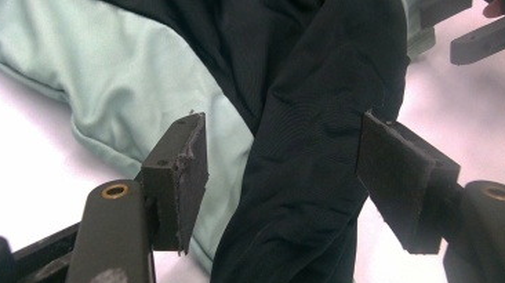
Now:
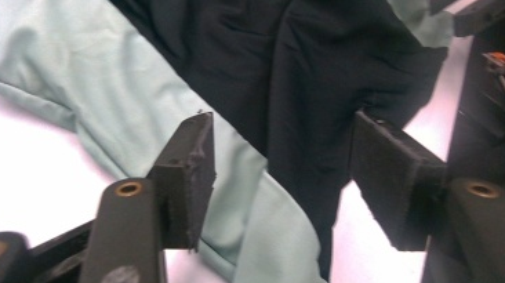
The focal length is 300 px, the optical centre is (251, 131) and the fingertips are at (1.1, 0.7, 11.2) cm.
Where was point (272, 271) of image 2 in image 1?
out of view
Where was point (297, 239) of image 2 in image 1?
out of view
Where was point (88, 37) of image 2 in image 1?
[179, 98]
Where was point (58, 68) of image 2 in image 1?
[151, 131]
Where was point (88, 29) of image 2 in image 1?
[179, 89]
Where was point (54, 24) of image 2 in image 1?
[150, 84]
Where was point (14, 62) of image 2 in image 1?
[107, 119]
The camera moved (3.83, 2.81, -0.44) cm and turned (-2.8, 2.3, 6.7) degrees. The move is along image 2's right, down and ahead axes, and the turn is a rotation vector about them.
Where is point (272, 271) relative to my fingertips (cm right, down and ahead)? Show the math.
Same point in image 1: out of view, so can't triangulate
Estimated depth ≈ 12.6 cm
Right of the camera = (x − centre x) × depth / focal length = (272 − 251) × 12.6 / 300 = 0.9 cm
Down from the camera = (y − centre y) × depth / focal length = (271 − 131) × 12.6 / 300 = 5.9 cm
From the fingertips = (right, down, depth) − fingertips = (0.9, 5.9, 12.6) − (1.1, 0.7, 11.2) = (-0.2, 5.2, 1.4) cm
Between the fingers? no
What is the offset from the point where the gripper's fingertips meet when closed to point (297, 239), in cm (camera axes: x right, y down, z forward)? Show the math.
Same point in image 1: out of view, so can't triangulate
Estimated depth ≈ 13.7 cm
Right of the camera = (x − centre x) × depth / focal length = (297 − 251) × 13.7 / 300 = 2.1 cm
Down from the camera = (y − centre y) × depth / focal length = (239 − 131) × 13.7 / 300 = 4.9 cm
From the fingertips = (right, down, depth) − fingertips = (2.1, 4.9, 13.7) − (1.1, 0.7, 11.2) = (1.0, 4.2, 2.5) cm
Between the fingers? no
